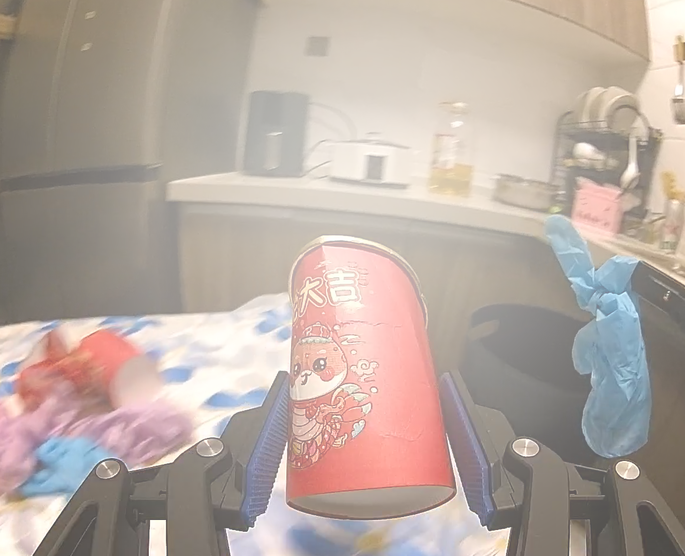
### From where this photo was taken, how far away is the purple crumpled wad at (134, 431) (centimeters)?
22.3 cm.

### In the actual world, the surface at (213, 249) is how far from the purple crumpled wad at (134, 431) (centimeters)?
75.8 cm.

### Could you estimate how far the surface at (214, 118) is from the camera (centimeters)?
106.5 cm.

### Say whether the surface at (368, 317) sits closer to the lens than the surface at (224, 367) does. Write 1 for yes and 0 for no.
1

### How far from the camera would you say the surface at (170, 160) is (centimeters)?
84.7 cm.

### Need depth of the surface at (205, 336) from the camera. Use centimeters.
45.5 cm.

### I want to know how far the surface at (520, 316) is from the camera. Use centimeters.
45.4 cm.

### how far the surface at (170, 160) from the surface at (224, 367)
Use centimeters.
69.8 cm.

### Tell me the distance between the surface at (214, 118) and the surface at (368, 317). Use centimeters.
118.4 cm.

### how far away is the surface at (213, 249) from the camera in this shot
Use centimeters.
93.2 cm.

